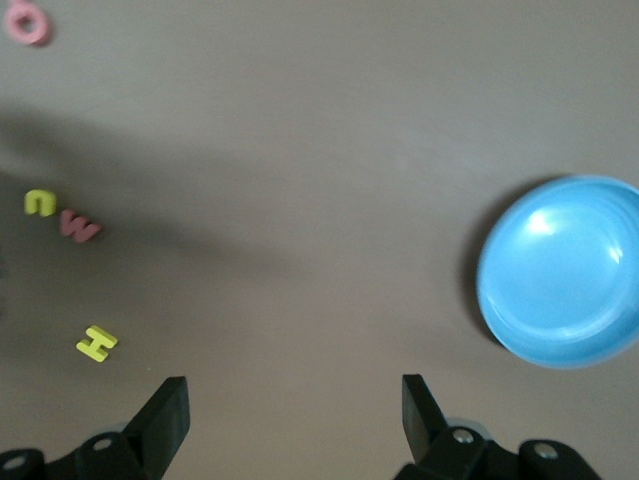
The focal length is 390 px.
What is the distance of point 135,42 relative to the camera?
0.354m

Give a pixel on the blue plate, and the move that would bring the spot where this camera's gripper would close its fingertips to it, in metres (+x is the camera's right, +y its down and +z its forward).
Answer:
(562,271), offset (0.263, -0.029, 0.238)

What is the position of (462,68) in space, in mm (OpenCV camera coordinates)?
(134, -164, 364)

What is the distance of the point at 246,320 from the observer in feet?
1.361

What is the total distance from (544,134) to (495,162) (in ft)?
0.178

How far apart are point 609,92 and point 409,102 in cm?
19.5

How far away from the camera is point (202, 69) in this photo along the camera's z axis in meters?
0.360

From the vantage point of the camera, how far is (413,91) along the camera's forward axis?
368 millimetres

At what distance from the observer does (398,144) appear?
37.8 centimetres

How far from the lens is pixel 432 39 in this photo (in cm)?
35.9

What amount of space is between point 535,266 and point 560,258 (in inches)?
1.08

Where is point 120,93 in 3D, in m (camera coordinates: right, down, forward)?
(-0.191, -0.140, 0.363)

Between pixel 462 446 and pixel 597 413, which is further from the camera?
pixel 597 413

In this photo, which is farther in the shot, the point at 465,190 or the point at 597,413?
the point at 597,413

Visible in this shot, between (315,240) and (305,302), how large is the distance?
0.068 m

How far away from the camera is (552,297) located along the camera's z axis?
407mm

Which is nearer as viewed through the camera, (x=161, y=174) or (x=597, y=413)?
(x=161, y=174)

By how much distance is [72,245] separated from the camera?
395mm
